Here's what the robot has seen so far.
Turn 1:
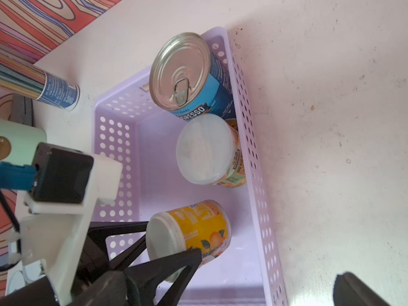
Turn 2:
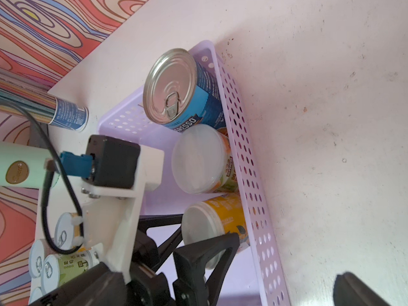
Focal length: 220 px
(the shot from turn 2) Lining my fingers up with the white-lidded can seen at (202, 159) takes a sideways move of 4 cm to the left.
